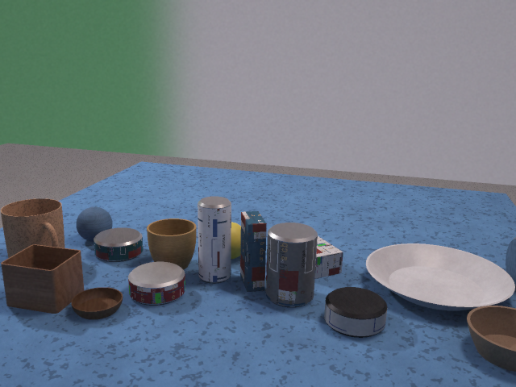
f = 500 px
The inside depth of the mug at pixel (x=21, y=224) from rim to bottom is 95 millimetres.
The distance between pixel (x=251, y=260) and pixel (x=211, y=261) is 69 millimetres.
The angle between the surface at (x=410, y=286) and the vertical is 90 deg.
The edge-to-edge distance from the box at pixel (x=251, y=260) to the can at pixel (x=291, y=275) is 5 millimetres.
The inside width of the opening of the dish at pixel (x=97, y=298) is 67 millimetres.
